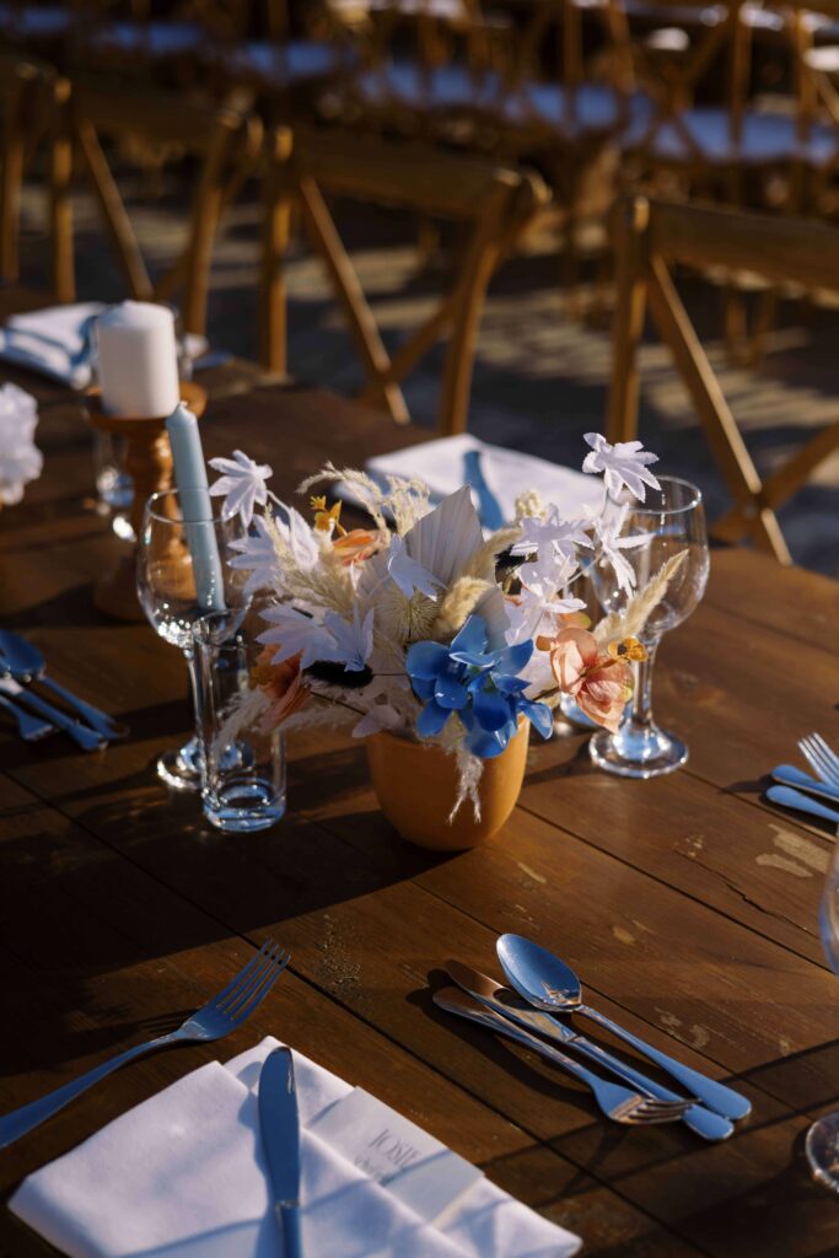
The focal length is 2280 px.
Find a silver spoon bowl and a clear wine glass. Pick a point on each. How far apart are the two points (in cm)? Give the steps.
Silver spoon bowl: pixel (569, 1000), depth ~ 116.2 cm
Clear wine glass: pixel (182, 603), depth ~ 133.3 cm
Gap across the image ~ 29.7 cm
Depth gap = 133.3 - 116.2 = 17.1 cm
Total distance = sqrt(gap across the image**2 + depth gap**2) = sqrt(29.7**2 + 17.1**2) = 34.3 cm
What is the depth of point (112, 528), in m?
1.670
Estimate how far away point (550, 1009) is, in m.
1.159
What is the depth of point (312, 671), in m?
1.192
